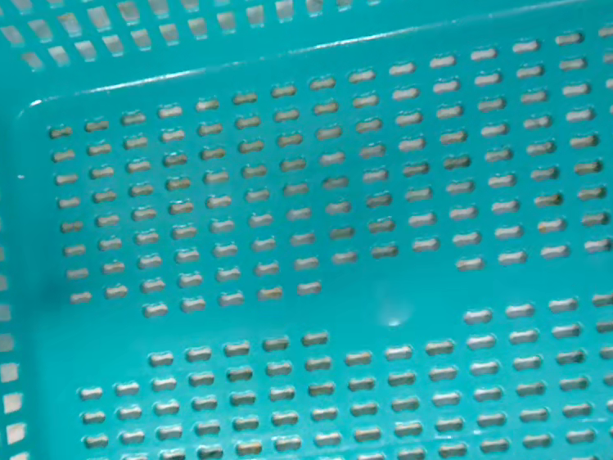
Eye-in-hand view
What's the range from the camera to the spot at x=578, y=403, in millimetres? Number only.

217

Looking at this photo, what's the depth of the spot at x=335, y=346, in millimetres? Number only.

217

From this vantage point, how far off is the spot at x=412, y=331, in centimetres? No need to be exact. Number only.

22

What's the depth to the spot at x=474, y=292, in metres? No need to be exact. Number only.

0.22

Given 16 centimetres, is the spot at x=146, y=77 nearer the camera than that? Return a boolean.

false

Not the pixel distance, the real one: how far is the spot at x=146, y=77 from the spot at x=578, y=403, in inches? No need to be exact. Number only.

8

